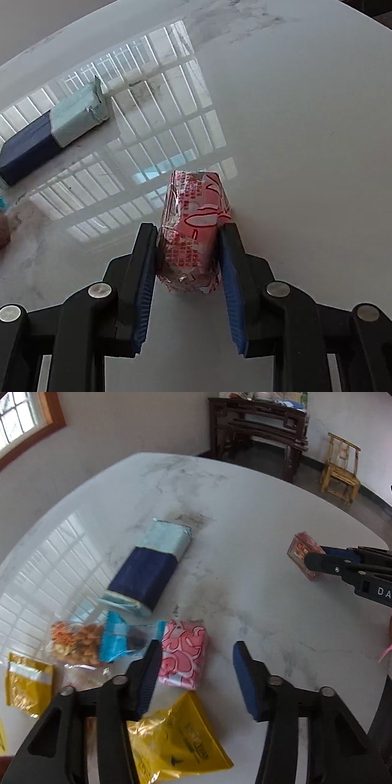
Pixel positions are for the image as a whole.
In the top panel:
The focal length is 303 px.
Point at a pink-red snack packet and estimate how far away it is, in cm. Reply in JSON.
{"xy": [193, 229], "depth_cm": 10.8}
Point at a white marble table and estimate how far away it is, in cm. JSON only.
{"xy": [361, 166], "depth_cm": 13.6}
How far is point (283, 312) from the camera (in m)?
0.068
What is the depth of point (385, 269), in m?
0.100
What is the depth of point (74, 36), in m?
0.454
